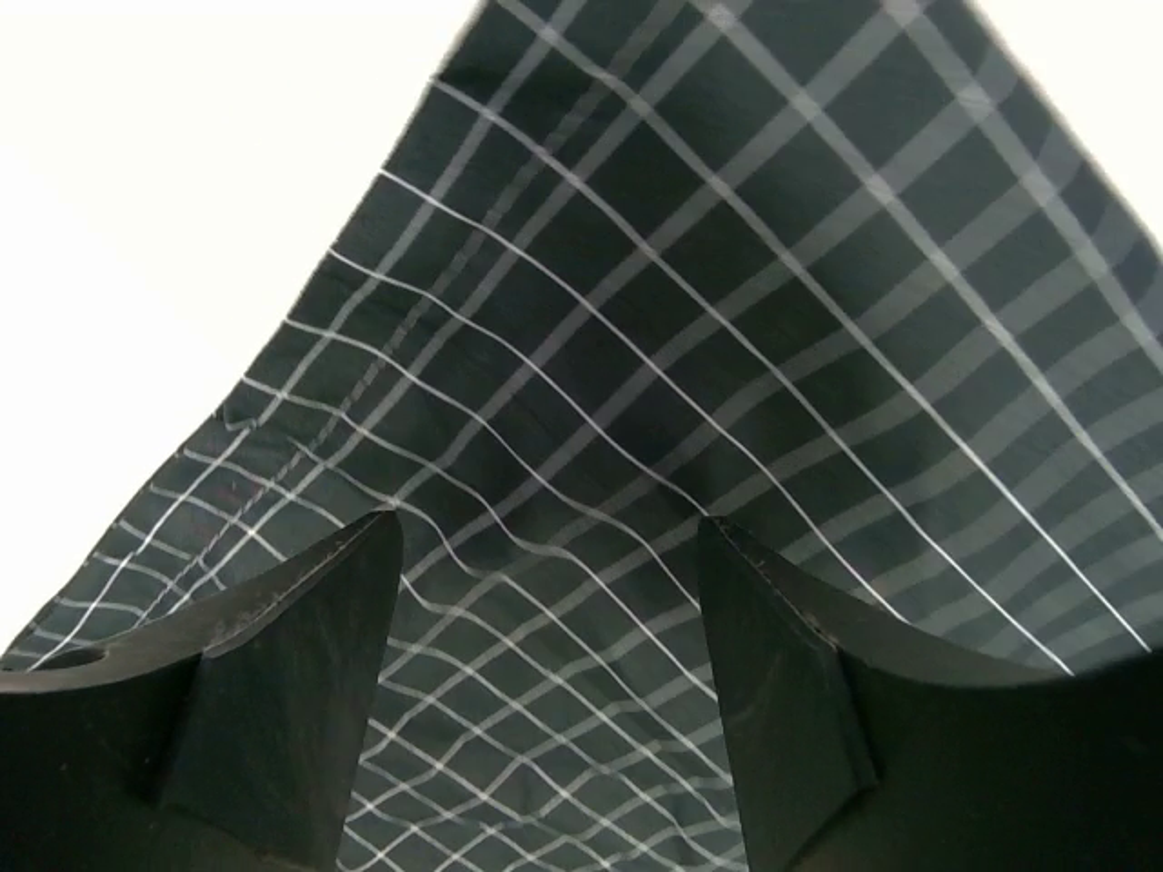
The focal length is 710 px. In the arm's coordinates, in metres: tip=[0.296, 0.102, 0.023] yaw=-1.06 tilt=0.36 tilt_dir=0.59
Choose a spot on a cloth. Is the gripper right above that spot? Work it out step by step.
Cloth: pixel (782, 267)
Where the gripper would land: (549, 511)
Error right in the image: about 0.041 m
Error up in the image: about 0.056 m
Image right, in the arm's axes = (cos(yaw), sin(yaw)) = (cos(-1.06), sin(-1.06)) = (0.489, -0.872)
Image up, in the arm's axes = (-sin(yaw), cos(yaw)) = (0.872, 0.489)
Move = error right * image right + error up * image up = 0.041 * (0.489, -0.872) + 0.056 * (0.872, 0.489) = (0.069, -0.008) m
Goal = tip + move = (0.296, 0.102) + (0.069, -0.008) = (0.365, 0.094) m
Distance to move = sqrt(0.069^2 + (-0.008)^2) = 0.069 m
Lined up (within 0.02 m)? 0.069 >= 0.02, so no
